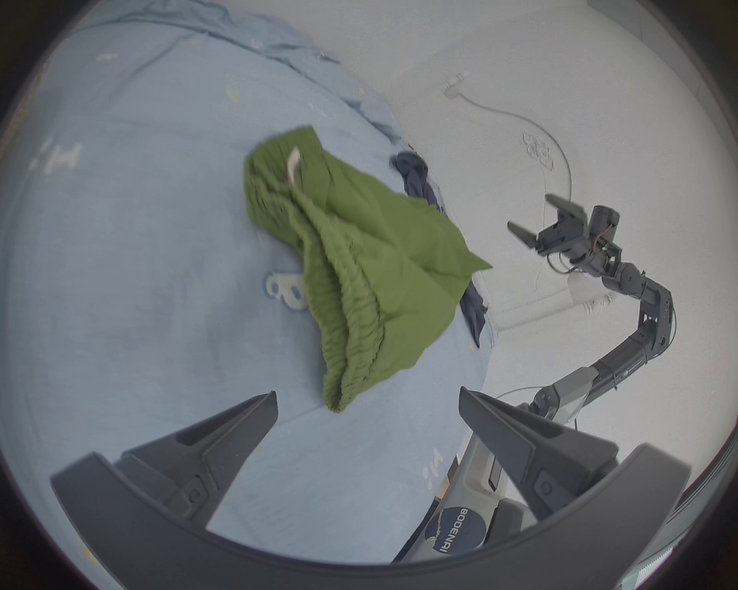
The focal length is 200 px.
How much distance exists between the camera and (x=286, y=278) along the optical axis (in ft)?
0.481

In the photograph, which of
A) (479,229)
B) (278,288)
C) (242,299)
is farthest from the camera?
(479,229)

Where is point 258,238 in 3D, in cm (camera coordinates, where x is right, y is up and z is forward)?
(-8.5, 4.4, 13.8)

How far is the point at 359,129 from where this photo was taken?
444 mm

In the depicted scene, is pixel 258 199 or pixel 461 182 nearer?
pixel 258 199

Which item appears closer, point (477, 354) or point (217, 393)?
point (217, 393)

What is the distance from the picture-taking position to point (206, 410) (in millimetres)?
77

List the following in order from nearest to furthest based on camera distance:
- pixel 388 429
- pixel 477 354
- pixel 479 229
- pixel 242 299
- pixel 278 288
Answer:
pixel 242 299
pixel 278 288
pixel 388 429
pixel 477 354
pixel 479 229

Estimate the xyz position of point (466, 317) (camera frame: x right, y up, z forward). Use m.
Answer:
(0.263, -0.060, 0.502)

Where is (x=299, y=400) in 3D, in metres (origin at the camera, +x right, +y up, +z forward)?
(-0.046, -0.069, 0.118)

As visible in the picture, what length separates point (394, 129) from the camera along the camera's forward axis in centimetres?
64.4

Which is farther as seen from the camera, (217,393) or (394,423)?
(394,423)

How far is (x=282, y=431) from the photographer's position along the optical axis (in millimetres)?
101

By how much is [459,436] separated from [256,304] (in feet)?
1.120

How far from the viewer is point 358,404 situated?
0.496 feet

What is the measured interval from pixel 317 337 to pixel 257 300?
5.2cm

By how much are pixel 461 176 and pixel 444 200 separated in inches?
5.74

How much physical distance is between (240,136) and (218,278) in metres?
0.165

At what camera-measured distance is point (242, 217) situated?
5.20 inches

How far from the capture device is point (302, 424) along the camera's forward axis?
0.368 feet

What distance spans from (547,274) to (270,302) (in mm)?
948

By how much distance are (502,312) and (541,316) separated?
0.168 meters

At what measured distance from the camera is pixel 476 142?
75.9 centimetres
